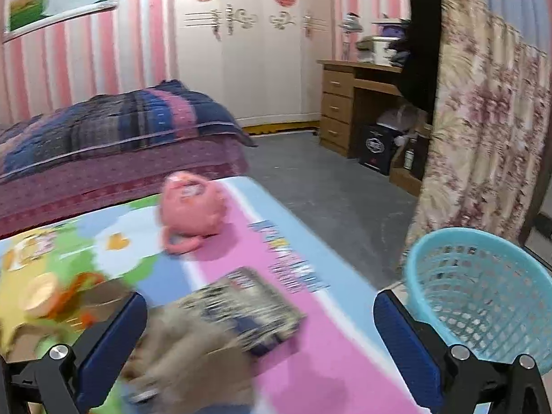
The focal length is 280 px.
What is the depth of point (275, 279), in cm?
28.5
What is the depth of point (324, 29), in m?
2.300
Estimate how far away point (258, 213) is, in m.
0.394
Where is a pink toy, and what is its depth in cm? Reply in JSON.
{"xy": [191, 209], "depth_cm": 31.9}
